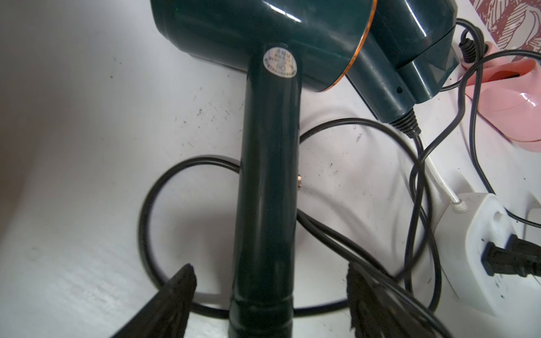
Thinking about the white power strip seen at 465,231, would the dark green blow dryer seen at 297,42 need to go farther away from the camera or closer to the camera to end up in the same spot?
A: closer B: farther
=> B
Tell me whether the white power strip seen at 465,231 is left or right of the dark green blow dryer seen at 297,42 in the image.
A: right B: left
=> A
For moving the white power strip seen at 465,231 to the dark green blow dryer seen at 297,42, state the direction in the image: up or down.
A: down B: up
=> B
